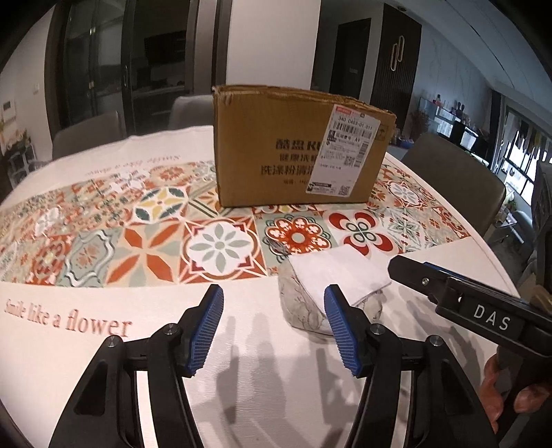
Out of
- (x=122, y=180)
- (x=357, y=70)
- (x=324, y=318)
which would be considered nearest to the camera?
(x=324, y=318)

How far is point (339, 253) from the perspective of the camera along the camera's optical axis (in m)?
0.218

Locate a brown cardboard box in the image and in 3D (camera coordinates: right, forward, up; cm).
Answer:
(296,148), at (2.7, 23.4, 10.1)

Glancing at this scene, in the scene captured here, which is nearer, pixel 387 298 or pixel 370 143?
pixel 387 298

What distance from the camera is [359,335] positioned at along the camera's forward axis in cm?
7.4

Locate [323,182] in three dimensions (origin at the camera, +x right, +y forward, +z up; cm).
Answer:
(6.8, 27.5, 7.1)

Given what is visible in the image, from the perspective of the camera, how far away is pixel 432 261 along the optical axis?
23.6cm

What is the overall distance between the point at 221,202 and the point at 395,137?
2.595 meters

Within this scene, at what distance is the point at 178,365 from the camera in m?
0.060

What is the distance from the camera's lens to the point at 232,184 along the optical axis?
25.2cm

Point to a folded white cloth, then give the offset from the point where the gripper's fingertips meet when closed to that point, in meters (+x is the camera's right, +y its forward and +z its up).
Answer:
[339, 272], offset (0.063, 0.062, -0.001)

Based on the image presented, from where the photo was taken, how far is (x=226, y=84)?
1113mm

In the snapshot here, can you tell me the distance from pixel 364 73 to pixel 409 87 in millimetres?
640

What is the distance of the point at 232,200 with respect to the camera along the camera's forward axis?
10.61 inches

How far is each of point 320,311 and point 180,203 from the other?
236 mm

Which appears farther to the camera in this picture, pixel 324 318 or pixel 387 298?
pixel 387 298

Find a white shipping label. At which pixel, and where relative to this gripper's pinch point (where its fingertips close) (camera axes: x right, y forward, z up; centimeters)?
[345,152], offset (9.2, 11.7, 14.1)

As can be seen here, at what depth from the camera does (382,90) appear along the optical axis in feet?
6.222

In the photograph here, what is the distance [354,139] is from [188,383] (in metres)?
0.307

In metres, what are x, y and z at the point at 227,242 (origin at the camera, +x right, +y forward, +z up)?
(-0.051, 0.234, -0.008)

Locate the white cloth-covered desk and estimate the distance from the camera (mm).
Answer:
[103, 303], 153 mm
